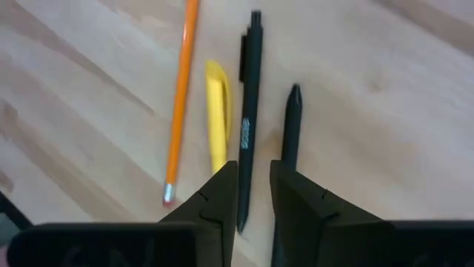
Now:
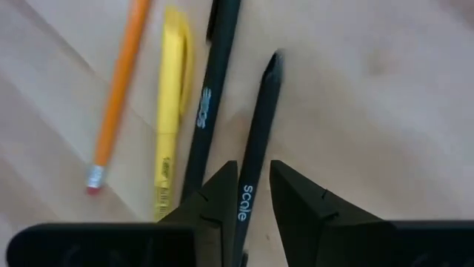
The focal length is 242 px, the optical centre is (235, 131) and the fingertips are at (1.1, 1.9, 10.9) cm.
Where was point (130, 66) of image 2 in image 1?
[183, 106]
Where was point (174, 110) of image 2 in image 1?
[222, 137]
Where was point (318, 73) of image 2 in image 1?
[331, 96]
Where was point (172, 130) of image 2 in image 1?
[221, 152]
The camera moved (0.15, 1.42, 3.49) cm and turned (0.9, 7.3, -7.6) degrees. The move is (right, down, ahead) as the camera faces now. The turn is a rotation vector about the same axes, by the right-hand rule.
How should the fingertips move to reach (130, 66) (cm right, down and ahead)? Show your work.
Same point in image 1: (183, 106)
Lens distortion: small
Without the rotation = (183, 106) rotated by (-0.9, -7.3, 7.6) degrees = (154, 100)
Disparity in y = 100 - 66 = 34 px
Pixels from centre = 100 - 131 = -31 px
Depth = (focal length × move down - pixels from centre × move ahead) / disparity = (242 × 1.42 - (-31) × 3.49) / 34 = (343.64 - (-108.19)) / 34 = 451.83 / 34 = 13.3 cm
Right of the camera = (x - centre x) × depth / focal length = (130 - 235) × 13.3 / 242 = -5.8 cm
Down from the camera = (y - centre y) × depth / focal length = (66 - 131) × 13.3 / 242 = -3.6 cm
Offset = (right, down, depth) - fingertips = (-5.8, -3.6, 13.3) - (1.1, 1.9, 10.9) = (-6.9, -5.5, 2.4) cm
Would the fingertips close on that exact spot? no
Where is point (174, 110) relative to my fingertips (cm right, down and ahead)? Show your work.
Same point in image 1: (222, 137)
Lens distortion: small
Without the rotation = (222, 137) rotated by (-0.9, -7.3, 7.6) degrees = (190, 137)
Disparity in y = 137 - 110 = 27 px
Pixels from centre = 137 - 131 = 6 px
Depth = (focal length × move down - pixels from centre × move ahead) / disparity = (242 × 1.42 - 6 × 3.49) / 27 = (343.64 - 20.94) / 27 = 322.7 / 27 = 12.0 cm
Right of the camera = (x - centre x) × depth / focal length = (174 - 235) × 12.0 / 242 = -3.0 cm
Down from the camera = (y - centre y) × depth / focal length = (110 - 131) × 12.0 / 242 = -1.0 cm
Offset = (right, down, depth) - fingertips = (-3.0, -1.0, 12.0) - (1.1, 1.9, 10.9) = (-4.1, -2.9, 1.1) cm
Would the fingertips close on that exact spot? no
